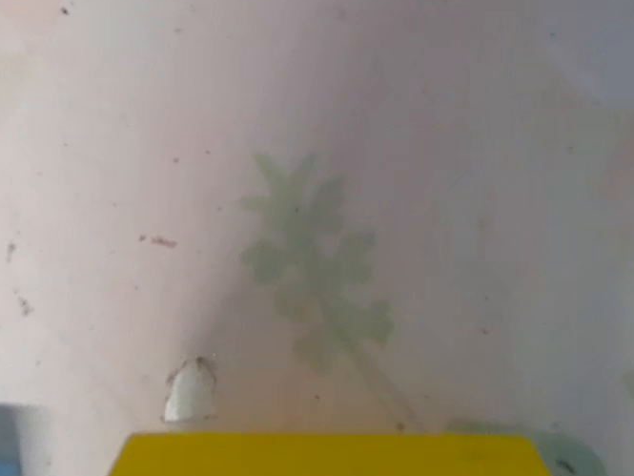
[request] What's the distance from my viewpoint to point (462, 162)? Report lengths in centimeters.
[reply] 10.6
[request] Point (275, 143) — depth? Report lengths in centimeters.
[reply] 10.8
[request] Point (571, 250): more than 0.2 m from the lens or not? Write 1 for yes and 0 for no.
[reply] 0
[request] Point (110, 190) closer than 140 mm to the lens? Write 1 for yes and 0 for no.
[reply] 1
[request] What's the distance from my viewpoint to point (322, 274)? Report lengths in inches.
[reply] 4.4
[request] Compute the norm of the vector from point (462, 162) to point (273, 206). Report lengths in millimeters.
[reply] 32
